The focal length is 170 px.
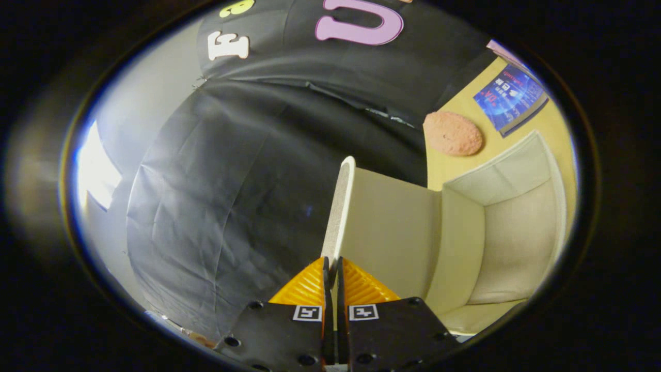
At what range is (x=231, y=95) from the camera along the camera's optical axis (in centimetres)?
61.5

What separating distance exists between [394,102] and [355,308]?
2.728ft

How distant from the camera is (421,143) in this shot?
68.9cm

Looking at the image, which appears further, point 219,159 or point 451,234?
point 219,159

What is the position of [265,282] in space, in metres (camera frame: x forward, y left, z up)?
(0.489, 0.246, -0.369)

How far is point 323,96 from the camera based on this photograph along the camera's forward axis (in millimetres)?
663

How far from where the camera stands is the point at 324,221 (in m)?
0.565

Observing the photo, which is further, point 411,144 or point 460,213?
point 411,144

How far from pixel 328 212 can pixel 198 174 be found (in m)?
0.573

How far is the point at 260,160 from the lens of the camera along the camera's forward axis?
1.904ft

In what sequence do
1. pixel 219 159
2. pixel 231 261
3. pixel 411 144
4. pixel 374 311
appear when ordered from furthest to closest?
pixel 411 144 → pixel 219 159 → pixel 231 261 → pixel 374 311

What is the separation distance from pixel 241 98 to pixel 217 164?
0.405m

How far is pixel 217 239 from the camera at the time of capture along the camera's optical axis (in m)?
0.505

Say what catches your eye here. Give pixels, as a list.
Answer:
- book (510, 98)
- box (517, 232)
- lid (339, 206)

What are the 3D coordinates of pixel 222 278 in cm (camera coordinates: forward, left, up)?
(47.3, 43.8, -38.6)

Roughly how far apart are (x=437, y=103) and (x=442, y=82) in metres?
0.127

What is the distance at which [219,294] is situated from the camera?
452 millimetres

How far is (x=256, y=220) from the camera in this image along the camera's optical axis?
537mm
